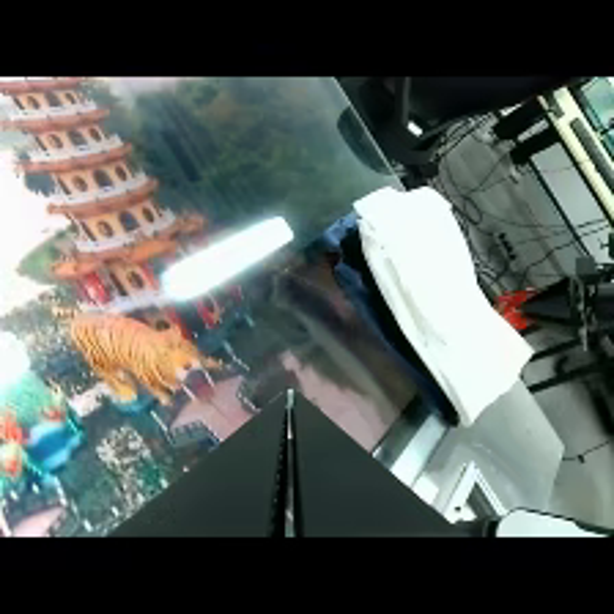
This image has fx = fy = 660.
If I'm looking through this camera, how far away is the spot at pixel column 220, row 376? Approximately 71.4 cm.
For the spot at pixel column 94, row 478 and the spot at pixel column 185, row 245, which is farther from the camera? The spot at pixel column 185, row 245.
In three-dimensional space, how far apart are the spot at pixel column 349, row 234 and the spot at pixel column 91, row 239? Approximately 47.0 cm.
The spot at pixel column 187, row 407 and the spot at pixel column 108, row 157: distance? Approximately 29.6 cm.
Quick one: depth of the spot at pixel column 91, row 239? Approximately 66.8 cm.
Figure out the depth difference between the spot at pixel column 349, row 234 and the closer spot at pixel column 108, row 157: Approximately 29.4 cm.
